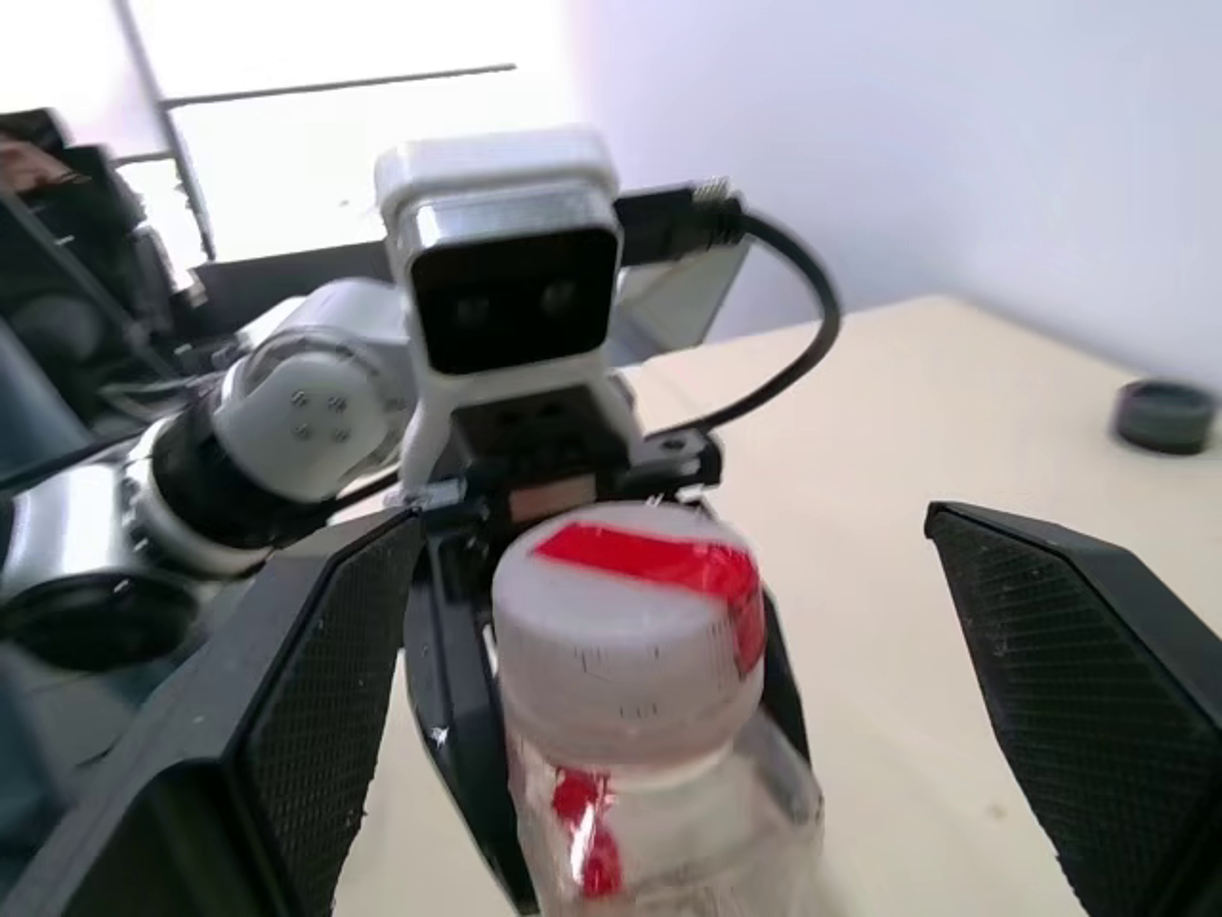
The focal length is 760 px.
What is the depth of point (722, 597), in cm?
9.6
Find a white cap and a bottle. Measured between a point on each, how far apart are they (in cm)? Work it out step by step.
White cap: pixel (625, 602), depth ≈ 9.5 cm
Bottle: pixel (621, 730), depth ≈ 9.4 cm
Difference across the image ≈ 1.6 cm
Depth difference = 9.5 - 9.4 = 0.1 cm
Total distance = √(difference across the image² + depth difference²) = √(1.6² + 0.1²) = 1.6 cm
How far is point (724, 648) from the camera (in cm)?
9.5
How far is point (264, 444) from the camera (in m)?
0.240
